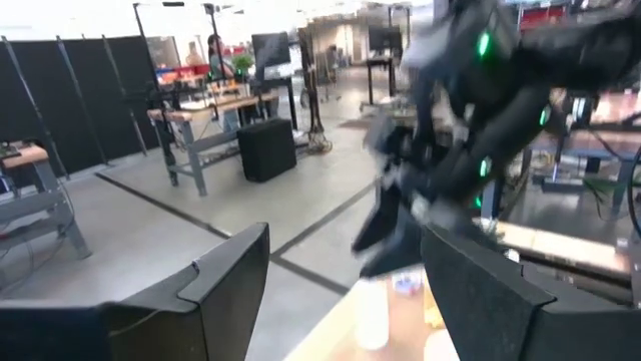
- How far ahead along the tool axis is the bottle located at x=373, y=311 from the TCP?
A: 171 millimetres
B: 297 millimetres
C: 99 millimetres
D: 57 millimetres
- A: 171 millimetres
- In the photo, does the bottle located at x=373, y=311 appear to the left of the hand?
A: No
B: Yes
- A: No
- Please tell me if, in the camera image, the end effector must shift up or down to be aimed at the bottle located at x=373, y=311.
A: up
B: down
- B: down
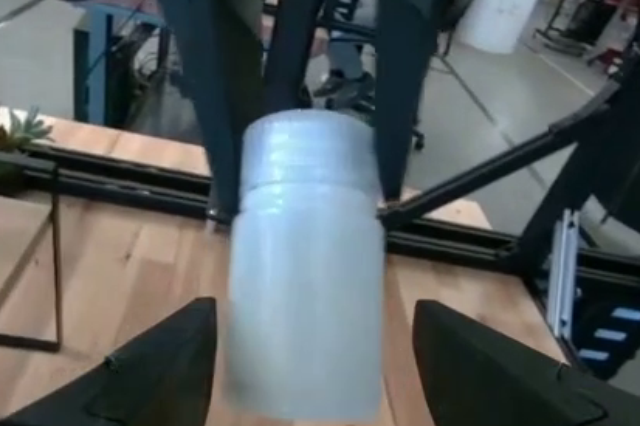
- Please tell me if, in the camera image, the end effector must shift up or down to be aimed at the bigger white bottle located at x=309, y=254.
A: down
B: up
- B: up
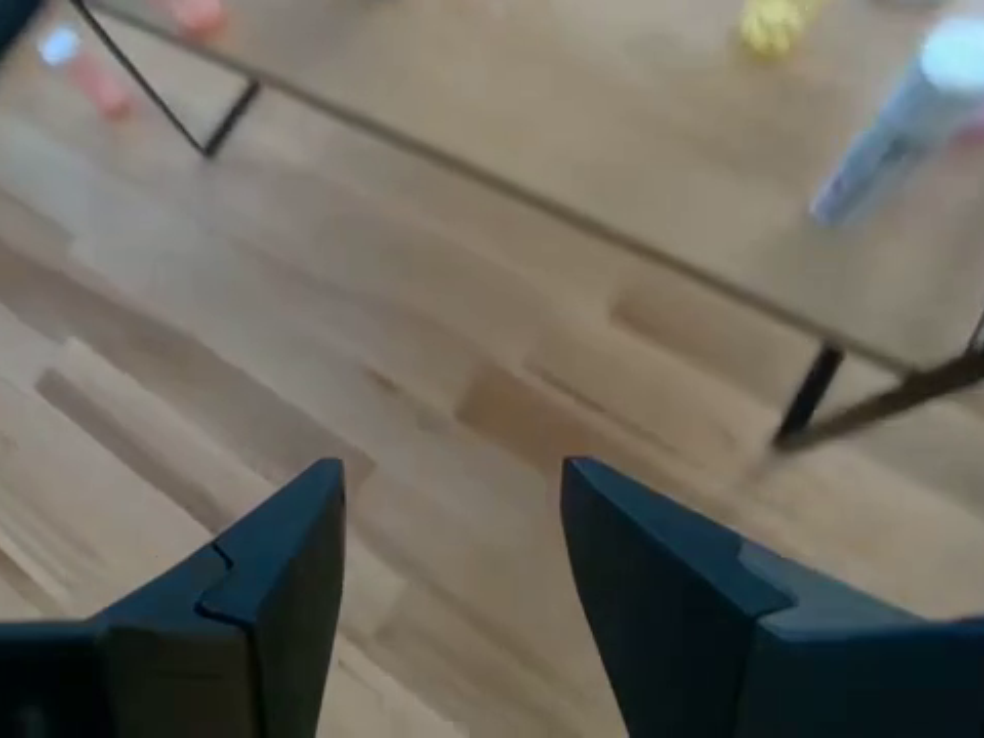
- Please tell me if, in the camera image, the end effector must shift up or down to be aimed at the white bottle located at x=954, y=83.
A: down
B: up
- B: up
